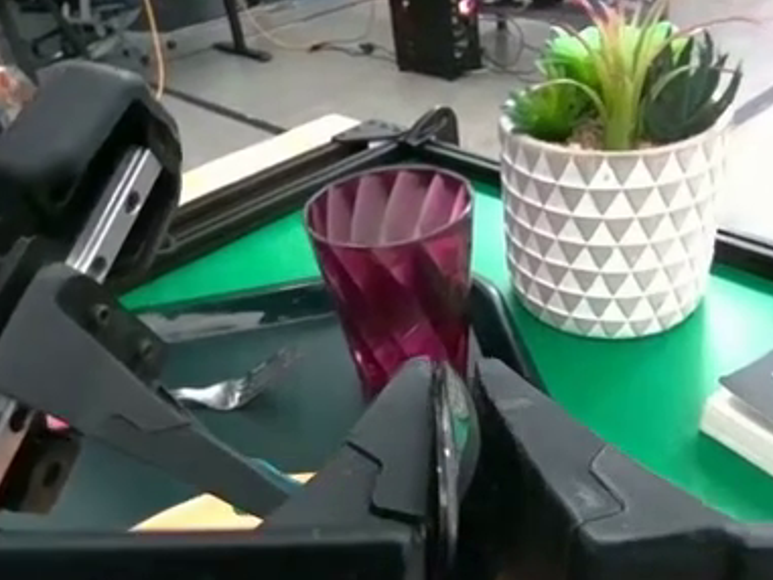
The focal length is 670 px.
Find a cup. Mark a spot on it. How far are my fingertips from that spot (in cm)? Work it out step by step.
Where the fingertips would meet: pixel (468, 396), depth: about 10.9 cm
Cup: pixel (390, 218), depth: about 38.3 cm
Forward = object depth - fingertip depth = 38.3 - 10.9 = 27.4 cm
Right of the fingertips: about -1.8 cm
Down from the fingertips: about -5.6 cm
Straight-line distance = sqrt(forward^2 + right^2 + down^2) = sqrt(27.4^2 + (-1.8)^2 + (-5.6)^2) = 28.0 cm
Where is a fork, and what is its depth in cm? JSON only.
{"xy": [222, 398], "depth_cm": 39.6}
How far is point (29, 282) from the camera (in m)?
0.144
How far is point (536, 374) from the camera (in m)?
0.354
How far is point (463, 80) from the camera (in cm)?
330.3
